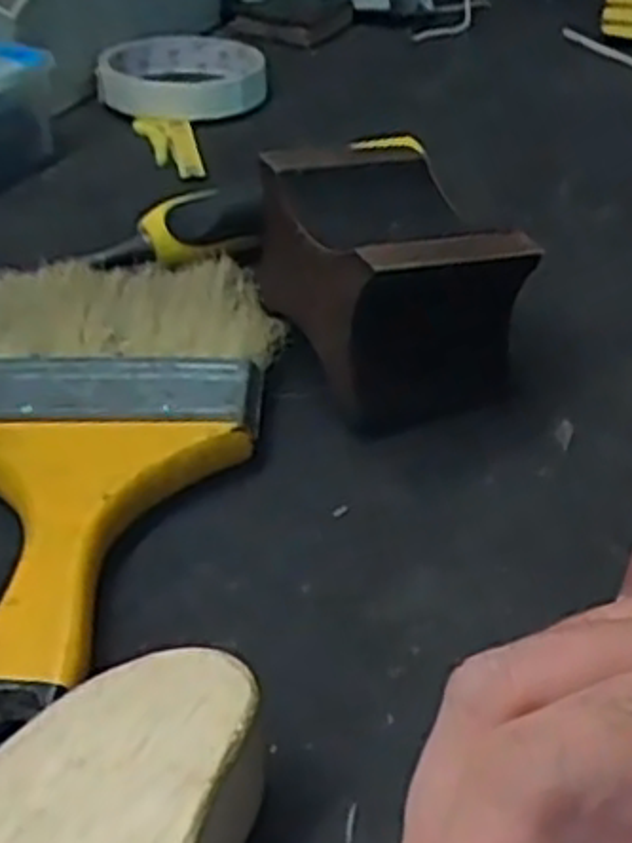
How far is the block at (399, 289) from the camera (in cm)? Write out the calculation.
Edges: (395, 149), (395, 427)
True size ≈ 9.8 cm
Size in the image = 427 - 149 = 278 px
Focal length ≈ 1120 px
Distance = focal length * true size / size in the image = 1120 * 9.8 / 278 = 39.5 cm
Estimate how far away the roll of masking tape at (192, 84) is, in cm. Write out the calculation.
Edges: (95, 76), (267, 76)
True size ≈ 9.2 cm
Size in the image = 267 - 95 = 172 px
Distance = focal length * true size / size in the image = 1120 * 9.2 / 172 = 59.9 cm
